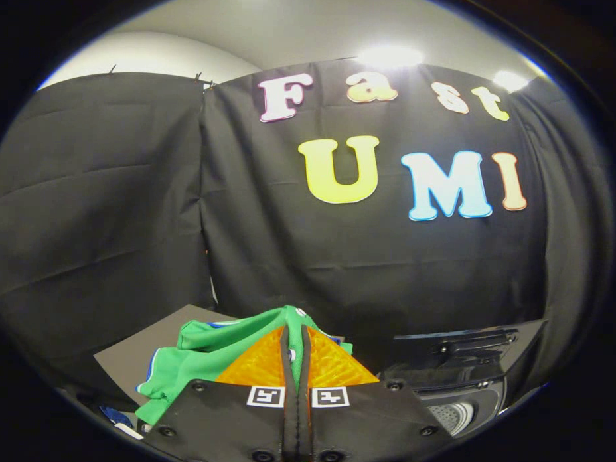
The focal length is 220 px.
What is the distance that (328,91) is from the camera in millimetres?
842

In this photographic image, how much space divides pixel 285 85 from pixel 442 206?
38.47 inches

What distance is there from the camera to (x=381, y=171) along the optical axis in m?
0.817

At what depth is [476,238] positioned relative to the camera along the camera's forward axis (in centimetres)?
69.3

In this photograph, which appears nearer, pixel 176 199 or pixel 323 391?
pixel 323 391

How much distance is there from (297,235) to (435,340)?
0.694 meters

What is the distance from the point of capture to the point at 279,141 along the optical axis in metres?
0.886

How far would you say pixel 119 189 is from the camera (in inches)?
21.69

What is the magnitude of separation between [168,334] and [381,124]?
3.563 feet

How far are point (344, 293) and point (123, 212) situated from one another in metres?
0.948

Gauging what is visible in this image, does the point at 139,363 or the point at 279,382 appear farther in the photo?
the point at 139,363

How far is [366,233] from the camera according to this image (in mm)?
835

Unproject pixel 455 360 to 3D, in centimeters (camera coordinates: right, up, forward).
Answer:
(27.4, -26.2, 25.2)

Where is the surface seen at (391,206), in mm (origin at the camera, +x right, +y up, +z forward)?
(327, 112, 807)

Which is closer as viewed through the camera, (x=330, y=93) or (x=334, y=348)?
(x=334, y=348)

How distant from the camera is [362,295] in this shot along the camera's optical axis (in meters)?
0.840

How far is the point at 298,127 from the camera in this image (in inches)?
34.46
